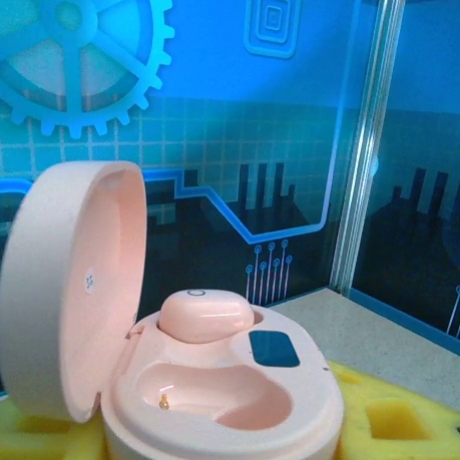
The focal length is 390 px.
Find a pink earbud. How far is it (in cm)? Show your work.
Location: (194, 315)
Edge pixels: (159, 316), (254, 316)
Apparent size = 254 - 159 = 95 px
Real size ≈ 2.0 cm
Depth = focal length × real size / apparent size = 390 × 2.0 / 95 = 8.2 cm
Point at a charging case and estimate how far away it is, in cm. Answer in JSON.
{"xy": [251, 407], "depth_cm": 6.2}
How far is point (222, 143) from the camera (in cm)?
65.5
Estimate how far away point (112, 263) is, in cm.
8.8
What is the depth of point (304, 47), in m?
0.690
